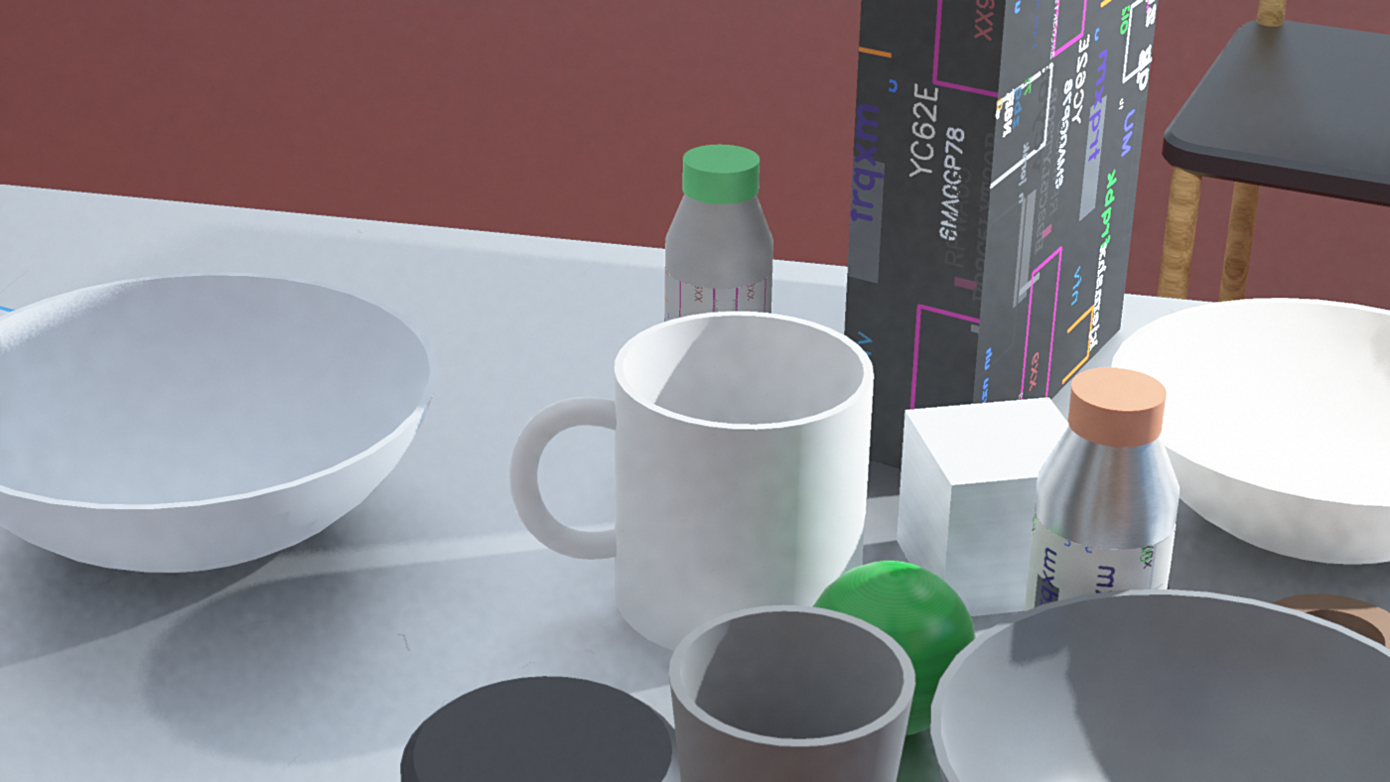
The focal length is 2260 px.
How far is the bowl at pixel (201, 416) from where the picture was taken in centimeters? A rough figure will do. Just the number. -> 91
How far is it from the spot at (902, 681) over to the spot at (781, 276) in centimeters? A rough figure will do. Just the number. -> 47
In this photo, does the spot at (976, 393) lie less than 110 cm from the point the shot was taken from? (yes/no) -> yes
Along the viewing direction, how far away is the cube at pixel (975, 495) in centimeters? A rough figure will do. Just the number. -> 78
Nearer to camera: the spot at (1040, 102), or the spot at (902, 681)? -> spot at (902, 681)
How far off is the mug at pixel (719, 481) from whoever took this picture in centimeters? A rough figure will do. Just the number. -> 74
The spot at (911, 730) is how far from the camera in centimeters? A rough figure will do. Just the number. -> 72
